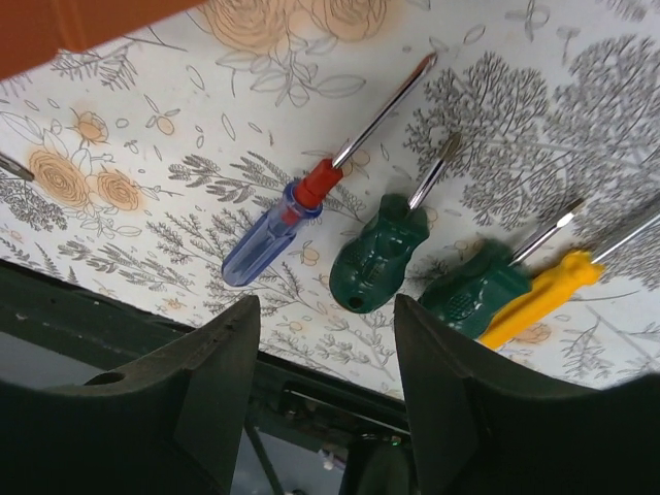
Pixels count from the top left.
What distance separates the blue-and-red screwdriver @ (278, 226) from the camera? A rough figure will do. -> 0.20 m.
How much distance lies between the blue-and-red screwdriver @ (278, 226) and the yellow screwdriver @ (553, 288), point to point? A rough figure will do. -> 0.13 m.
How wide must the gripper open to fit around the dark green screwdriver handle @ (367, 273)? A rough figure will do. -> 0.03 m.
